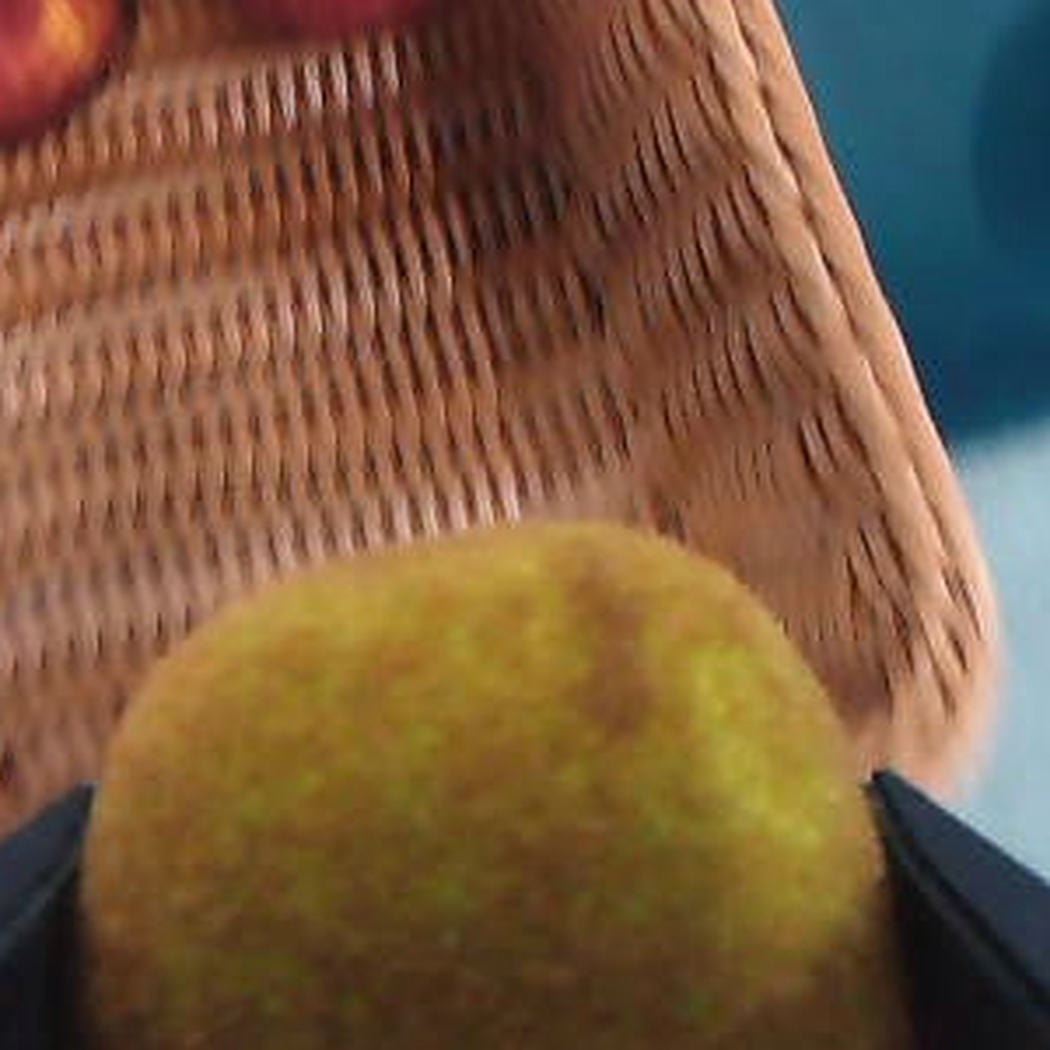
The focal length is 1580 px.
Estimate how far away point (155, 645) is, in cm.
28.8
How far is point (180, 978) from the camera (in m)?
0.094
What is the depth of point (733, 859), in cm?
9.5
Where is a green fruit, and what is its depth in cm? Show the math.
Location: (491, 971)
Opposite edges: (85, 904), (887, 904)
Apparent size = 887 - 85 = 802 px
Actual size ~ 5.1 cm
Depth = focal length * actual size / apparent size = 1580 * 5.1 / 802 = 10.0 cm
